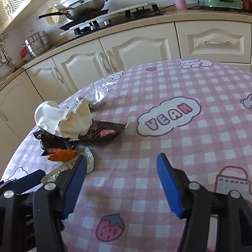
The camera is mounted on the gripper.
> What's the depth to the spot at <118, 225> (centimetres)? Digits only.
11.5
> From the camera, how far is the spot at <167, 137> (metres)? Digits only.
0.172
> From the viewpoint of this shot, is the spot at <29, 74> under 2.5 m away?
Yes.
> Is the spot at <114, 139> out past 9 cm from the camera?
Yes.
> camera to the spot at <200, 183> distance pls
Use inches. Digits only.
4.8
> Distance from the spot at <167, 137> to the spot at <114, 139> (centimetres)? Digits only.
6.9
